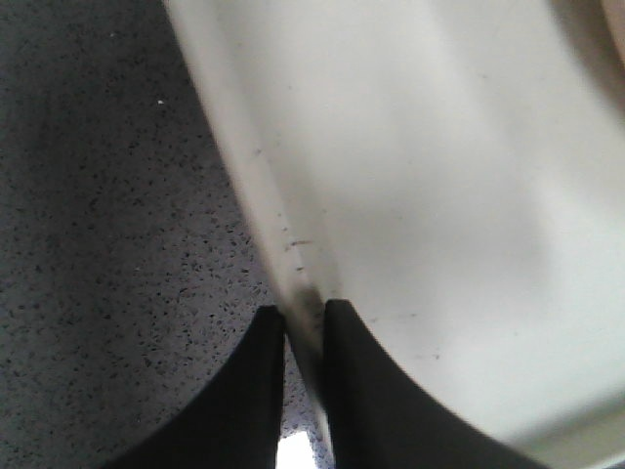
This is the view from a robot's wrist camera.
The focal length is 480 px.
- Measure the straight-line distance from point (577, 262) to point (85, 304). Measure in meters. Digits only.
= 0.210
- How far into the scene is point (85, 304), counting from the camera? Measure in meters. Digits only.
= 0.235
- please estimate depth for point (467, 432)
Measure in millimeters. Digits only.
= 67
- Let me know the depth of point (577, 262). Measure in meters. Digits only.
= 0.121
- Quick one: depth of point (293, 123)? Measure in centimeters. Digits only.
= 11.8
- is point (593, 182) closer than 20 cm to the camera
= yep
